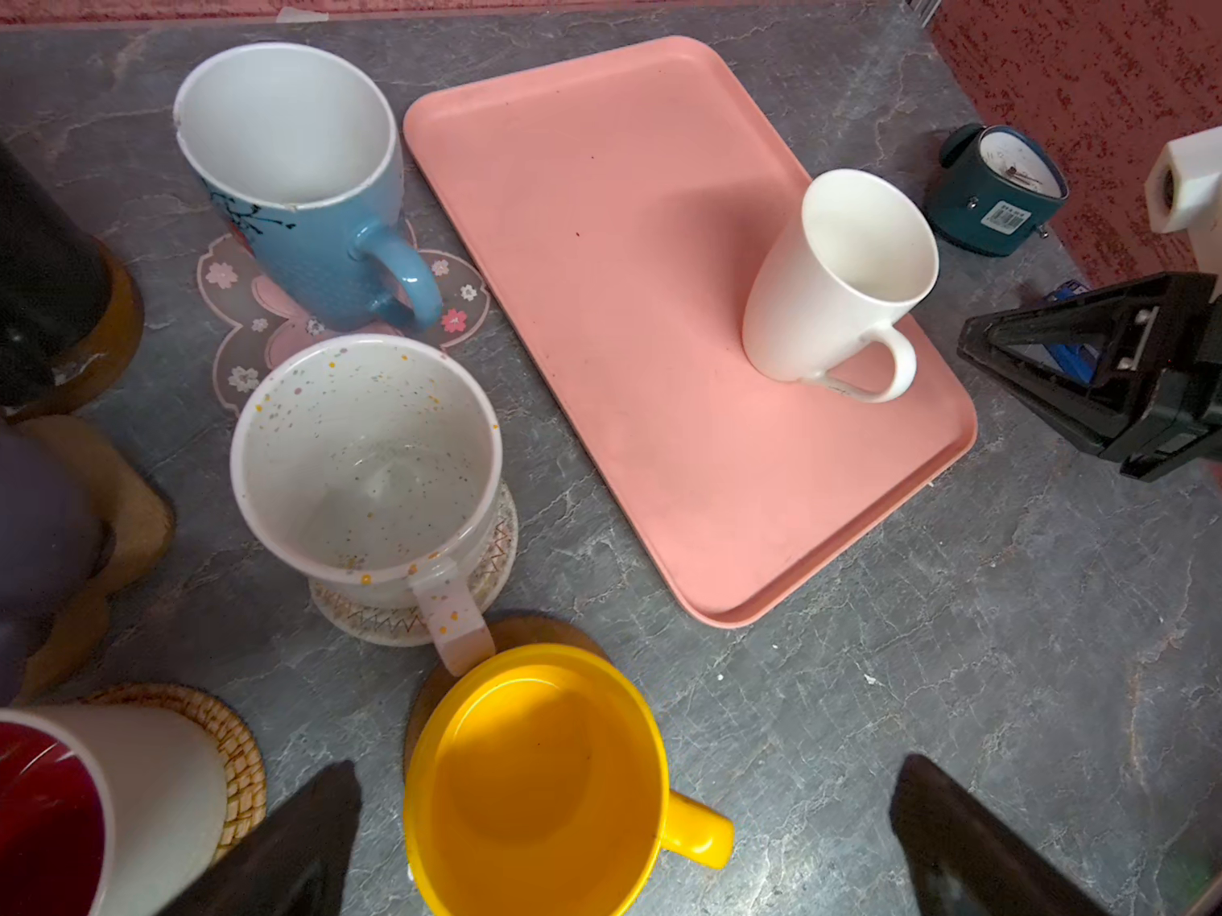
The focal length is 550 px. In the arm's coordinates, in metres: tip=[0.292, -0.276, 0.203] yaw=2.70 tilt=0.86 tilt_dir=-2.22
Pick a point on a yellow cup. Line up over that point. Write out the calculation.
Yellow cup: at (543, 813)
Where the gripper would land: (535, 740)
Error right in the picture ≈ 0.006 m
Error up in the picture ≈ -0.028 m
Picture right, in the arm's axes = (cos(yaw), sin(yaw)) = (cos(2.70), sin(2.70)) = (-0.904, 0.427)
Picture up, in the arm's axes = (-sin(yaw), cos(yaw)) = (-0.427, -0.904)
Move = error right × picture right + error up × picture up = 0.006 × (-0.904, 0.427) + (-0.028) × (-0.427, -0.904) = (0.007, 0.028) m
New position = tip + move = (0.292, -0.276) + (0.007, 0.028) = (0.299, -0.248) m
Length of the move = √(0.007² + 0.028²) = 0.029 m
Already lined up (within 0.02 m)? 0.029 ≥ 0.02, so no
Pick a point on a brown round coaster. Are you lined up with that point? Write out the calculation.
Brown round coaster: at (178, 699)
Where the gripper would land: (535, 740)
Error right in the picture ≈ -0.154 m
Error up in the picture ≈ 0.018 m
Picture right, in the arm's axes = (cos(yaw), sin(yaw)) = (cos(2.70), sin(2.70)) = (-0.904, 0.427)
Picture up, in the arm's axes = (-sin(yaw), cos(yaw)) = (-0.427, -0.904)
Move = error right × picture right + error up × picture up = -0.154 × (-0.904, 0.427) + 0.018 × (-0.427, -0.904) = (0.132, -0.082) m
New position = tip + move = (0.292, -0.276) + (0.132, -0.082) = (0.424, -0.358) m
Length of the move = √(0.132² + (-0.082)²) = 0.155 m
Lined up (within 0.02 m)? 0.155 ≥ 0.02, so no
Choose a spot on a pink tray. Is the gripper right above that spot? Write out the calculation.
Pink tray: at (618, 183)
Where the gripper would land: (535, 740)
Error right in the picture ≈ 0.043 m
Error up in the picture ≈ 0.341 m
Picture right, in the arm's axes = (cos(yaw), sin(yaw)) = (cos(2.70), sin(2.70)) = (-0.904, 0.427)
Picture up, in the arm's axes = (-sin(yaw), cos(yaw)) = (-0.427, -0.904)
Move = error right × picture right + error up × picture up = 0.043 × (-0.904, 0.427) + 0.341 × (-0.427, -0.904) = (-0.184, -0.290) m
New position = tip + move = (0.292, -0.276) + (-0.184, -0.290) = (0.108, -0.566) m
Length of the move = √((-0.184)² + (-0.290)²) = 0.343 m
Lined up (within 0.02 m)? 0.343 ≥ 0.02, so no
